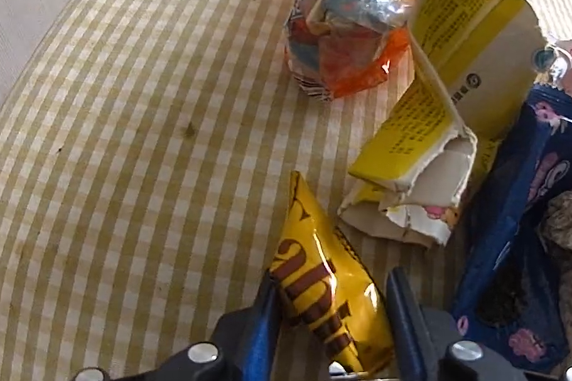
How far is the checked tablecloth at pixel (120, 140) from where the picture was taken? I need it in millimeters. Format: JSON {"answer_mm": 134}
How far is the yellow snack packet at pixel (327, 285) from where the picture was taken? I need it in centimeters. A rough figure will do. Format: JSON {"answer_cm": 10}
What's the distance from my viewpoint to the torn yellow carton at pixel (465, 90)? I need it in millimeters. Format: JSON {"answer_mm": 137}
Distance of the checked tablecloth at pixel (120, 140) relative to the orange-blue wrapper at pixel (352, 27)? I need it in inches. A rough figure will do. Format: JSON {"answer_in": 4}
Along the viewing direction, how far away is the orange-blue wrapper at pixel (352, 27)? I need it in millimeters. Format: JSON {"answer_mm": 119}
